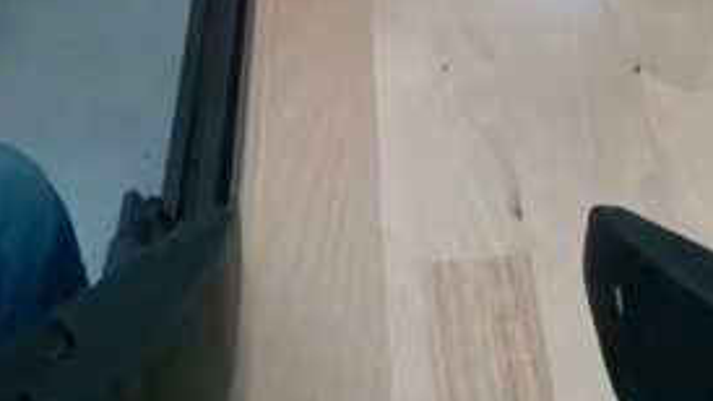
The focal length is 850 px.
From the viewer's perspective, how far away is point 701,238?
26.9 centimetres

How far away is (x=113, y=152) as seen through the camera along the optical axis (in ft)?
4.417

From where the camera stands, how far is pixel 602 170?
288 millimetres

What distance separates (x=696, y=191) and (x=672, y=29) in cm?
7.2

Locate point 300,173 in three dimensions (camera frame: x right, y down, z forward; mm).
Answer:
(-20, -11, 304)

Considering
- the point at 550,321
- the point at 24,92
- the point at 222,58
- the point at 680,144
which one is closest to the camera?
the point at 550,321

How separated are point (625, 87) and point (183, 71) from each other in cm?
17.0

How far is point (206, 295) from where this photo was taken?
0.286 feet

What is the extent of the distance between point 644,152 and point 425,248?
0.270ft

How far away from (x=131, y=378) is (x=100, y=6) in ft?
5.234

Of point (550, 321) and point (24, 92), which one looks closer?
point (550, 321)

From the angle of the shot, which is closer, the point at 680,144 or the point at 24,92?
the point at 680,144

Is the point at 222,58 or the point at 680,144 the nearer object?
the point at 680,144

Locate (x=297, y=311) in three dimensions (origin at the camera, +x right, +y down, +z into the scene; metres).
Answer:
(-0.019, 0.034, 0.275)

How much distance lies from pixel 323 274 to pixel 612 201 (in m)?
0.097

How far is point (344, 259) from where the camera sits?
28.3 cm

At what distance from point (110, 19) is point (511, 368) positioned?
4.641 feet

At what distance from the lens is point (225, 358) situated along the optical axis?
3.87 inches

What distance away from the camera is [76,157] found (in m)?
1.352

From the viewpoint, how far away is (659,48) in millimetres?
312

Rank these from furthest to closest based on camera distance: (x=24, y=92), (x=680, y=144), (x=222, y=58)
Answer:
(x=24, y=92) > (x=222, y=58) > (x=680, y=144)

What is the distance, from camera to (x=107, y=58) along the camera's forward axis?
1467 mm

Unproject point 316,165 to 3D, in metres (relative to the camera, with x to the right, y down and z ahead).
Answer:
(-0.015, -0.013, 0.306)
